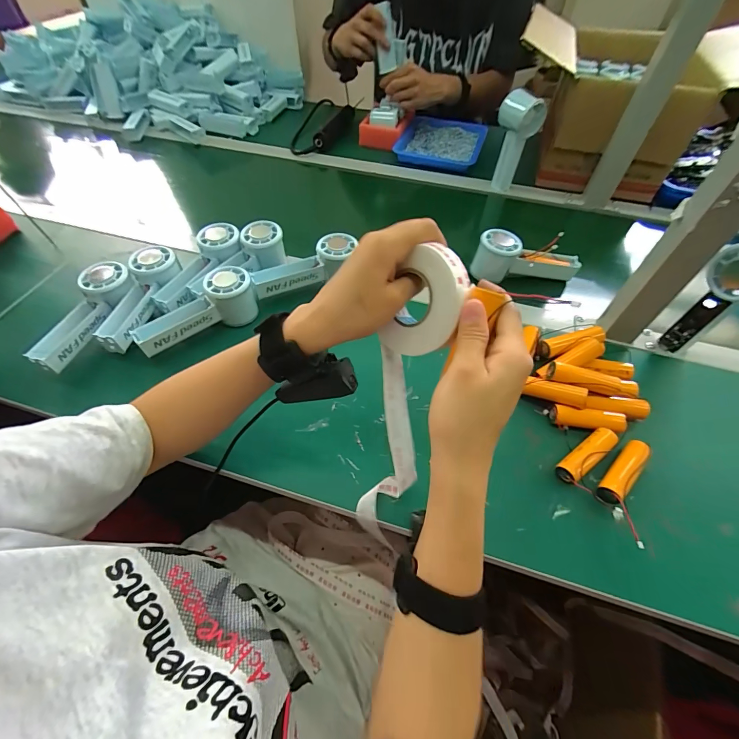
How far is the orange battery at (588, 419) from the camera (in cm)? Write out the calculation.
Edges: (549, 414), (627, 425)
Physical span ~ 8.5 cm
Apparent span = sqrt((627 - 549)**2 + (425 - 414)**2) = 79 px
Focal length ~ 350 px
Distance = focal length * physical span / apparent span = 350 * 8.5 / 79 = 37.7 cm
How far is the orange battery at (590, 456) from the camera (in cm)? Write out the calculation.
Edges: (561, 480), (613, 431)
Physical span ~ 7.3 cm
Apparent span = sqrt((613 - 561)**2 + (480 - 431)**2) = 71 px
Distance = focal length * physical span / apparent span = 350 * 7.3 / 71 = 36.0 cm
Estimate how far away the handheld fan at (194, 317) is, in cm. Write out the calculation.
Edges: (131, 334), (255, 291)
Physical span ~ 16.6 cm
Apparent span = sqrt((255 - 131)**2 + (334 - 291)**2) = 131 px
Distance = focal length * physical span / apparent span = 350 * 16.6 / 131 = 44.4 cm
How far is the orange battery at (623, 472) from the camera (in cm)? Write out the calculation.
Edges: (643, 442), (604, 503)
Physical span ~ 7.3 cm
Apparent span = sqrt((643 - 604)**2 + (503 - 442)**2) = 72 px
Distance = focal length * physical span / apparent span = 350 * 7.3 / 72 = 35.5 cm
